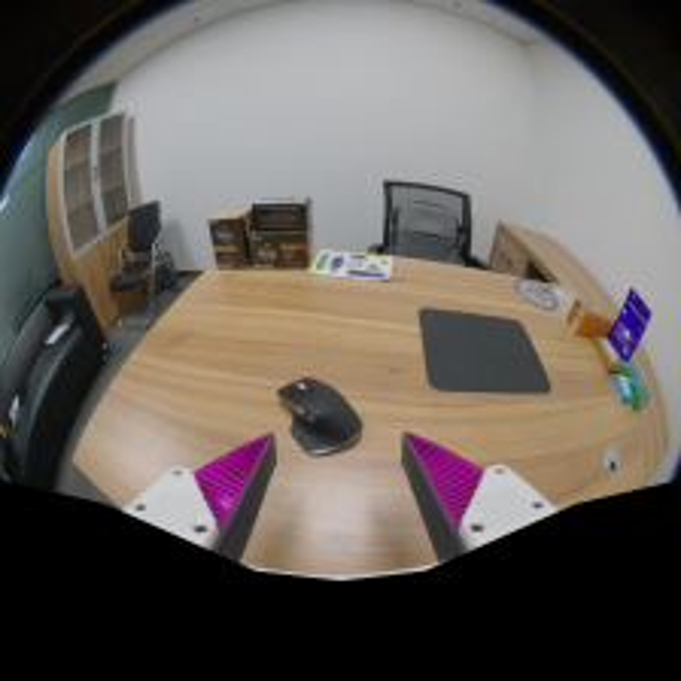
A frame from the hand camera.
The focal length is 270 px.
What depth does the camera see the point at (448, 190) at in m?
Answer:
Approx. 1.03 m.
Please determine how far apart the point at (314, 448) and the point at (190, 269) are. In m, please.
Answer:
Approx. 2.37 m.
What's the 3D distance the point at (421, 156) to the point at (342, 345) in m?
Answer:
Approx. 1.55 m.
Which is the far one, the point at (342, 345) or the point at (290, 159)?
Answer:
The point at (290, 159).
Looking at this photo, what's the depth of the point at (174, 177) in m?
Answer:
Approx. 1.53 m.
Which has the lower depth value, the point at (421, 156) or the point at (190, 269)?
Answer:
The point at (421, 156).
